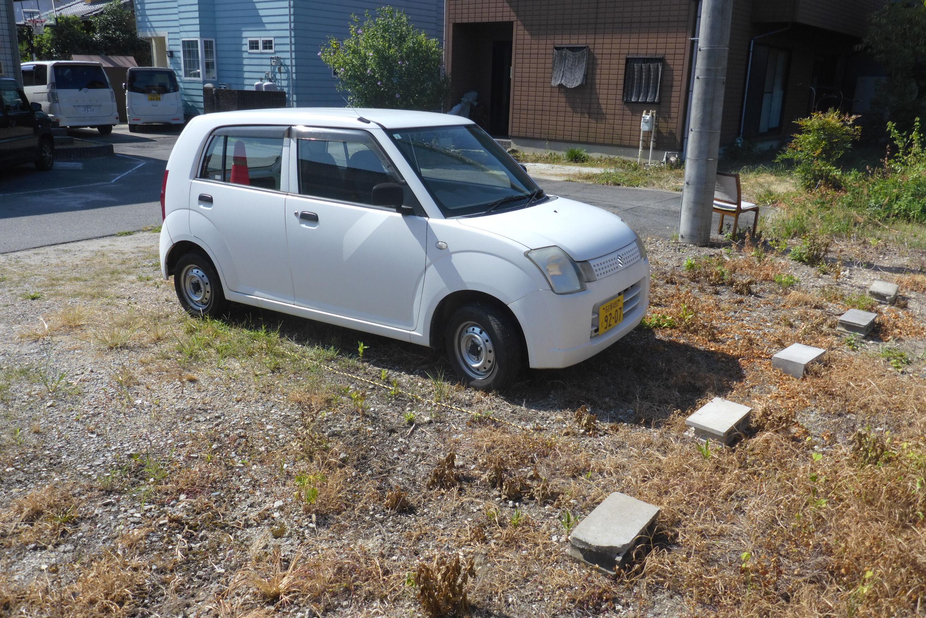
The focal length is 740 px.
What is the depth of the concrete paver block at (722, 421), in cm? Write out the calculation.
Edges: (693, 413), (744, 429)
Real size ≈ 29.3 cm
Size in pixels = √((744 - 693)² + (429 - 413)²) = 53 px
Distance = focal length × real size / size in pixels = 740 × 29.3 / 53 = 409.1 cm
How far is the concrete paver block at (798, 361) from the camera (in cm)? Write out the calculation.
Edges: (772, 364), (825, 350)
Real size ≈ 36.9 cm
Size in pixels = √((825 - 772)² + (364 - 350)²) = 55 px
Distance = focal length × real size / size in pixels = 740 × 36.9 / 55 = 496.5 cm
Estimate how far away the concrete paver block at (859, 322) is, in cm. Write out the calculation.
Edges: (839, 317), (873, 325)
Real size ≈ 26.8 cm
Size in pixels = √((873 - 839)² + (325 - 317)²) = 35 px
Distance = focal length × real size / size in pixels = 740 × 26.8 / 35 = 566.6 cm
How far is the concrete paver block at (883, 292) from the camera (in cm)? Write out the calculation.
Edges: (869, 288), (897, 295)
Real size ≈ 26.1 cm
Size in pixels = √((897 - 869)² + (295 - 288)²) = 29 px
Distance = focal length × real size / size in pixels = 740 × 26.1 / 29 = 666.0 cm
